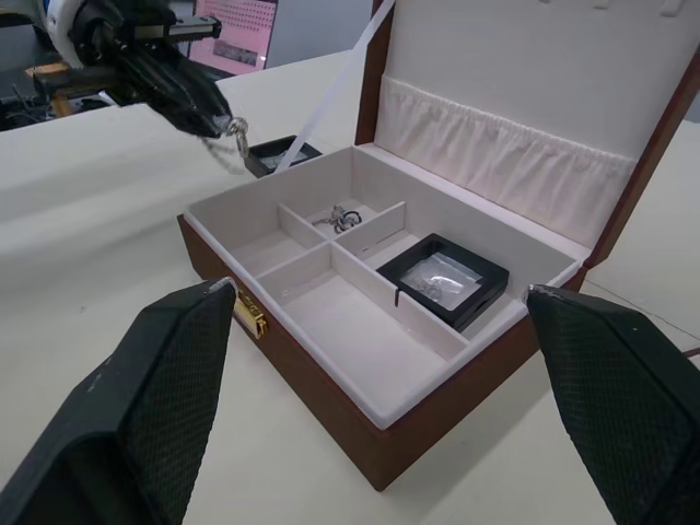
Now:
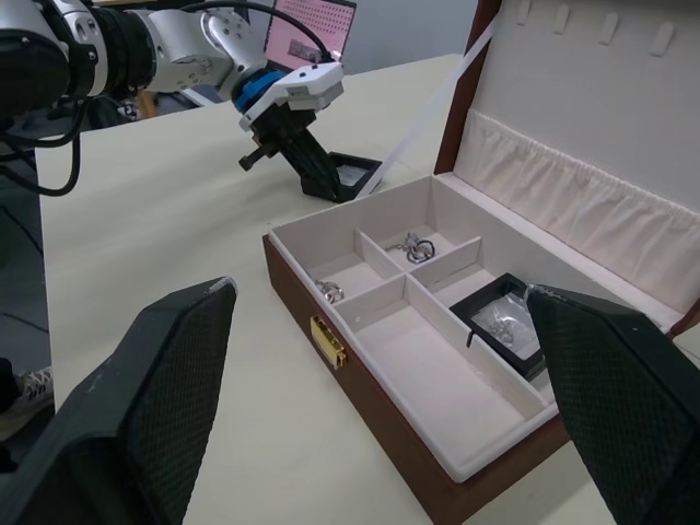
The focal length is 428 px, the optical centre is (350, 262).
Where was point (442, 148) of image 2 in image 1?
[360, 118]
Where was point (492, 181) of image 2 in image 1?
[411, 145]
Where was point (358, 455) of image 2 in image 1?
[288, 426]
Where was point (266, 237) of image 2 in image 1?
[181, 217]
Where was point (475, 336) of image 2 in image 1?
[401, 293]
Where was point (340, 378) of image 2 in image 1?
[265, 350]
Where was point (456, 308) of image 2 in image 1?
[383, 270]
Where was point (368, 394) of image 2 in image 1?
[291, 359]
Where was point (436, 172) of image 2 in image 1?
[357, 143]
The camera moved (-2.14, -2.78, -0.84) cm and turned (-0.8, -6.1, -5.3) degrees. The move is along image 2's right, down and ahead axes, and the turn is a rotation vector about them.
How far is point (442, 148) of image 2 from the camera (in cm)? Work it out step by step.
Match in image 1: (360, 118)
Lens distortion: small
Without the rotation = (360, 118) rotated by (0.8, 6.1, 5.3) degrees = (420, 114)
Shift in y = 114 - 148 = -34 px
Pixels from centre = 114 - 262 = -148 px
Depth = (focal length * move down - pixels from centre * move ahead) / shift = (428 * (-2.78) - (-148) * (-0.84)) / (-34) = (-1189.84 - 124.32) / (-34) = -1314.16 / (-34) = 38.7 cm
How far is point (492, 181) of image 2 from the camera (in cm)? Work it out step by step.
Match in image 1: (411, 145)
Lens distortion: small
Without the rotation = (411, 145) rotated by (0.8, 6.1, 5.3) degrees = (470, 144)
Shift in y = 144 - 181 = -37 px
Pixels from centre = 144 - 262 = -118 px
Depth = (focal length * move down - pixels from centre * move ahead) / shift = (428 * (-2.78) - (-118) * (-0.84)) / (-37) = (-1189.84 - 99.12) / (-37) = -1288.96 / (-37) = 34.8 cm
